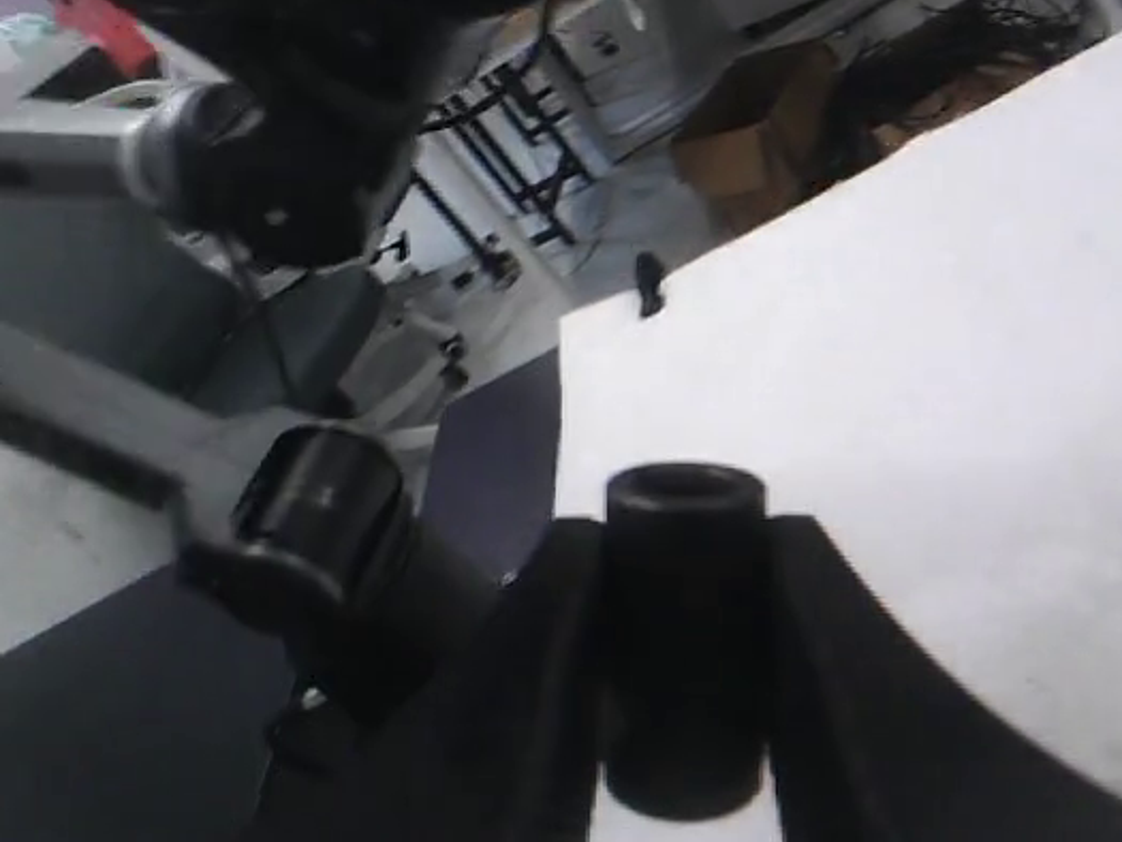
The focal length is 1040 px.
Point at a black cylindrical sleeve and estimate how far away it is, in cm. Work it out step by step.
Location: (684, 663)
Edge pixels: (687, 462), (687, 821)
Span in pixels = 821 − 462 = 359 px
Physical span ≈ 3.5 cm
Depth = focal length × physical span ÷ span in pixels = 1040 × 3.5 ÷ 359 = 10.1 cm
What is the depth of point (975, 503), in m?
0.482
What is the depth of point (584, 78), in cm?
383.8
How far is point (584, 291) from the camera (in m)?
2.631
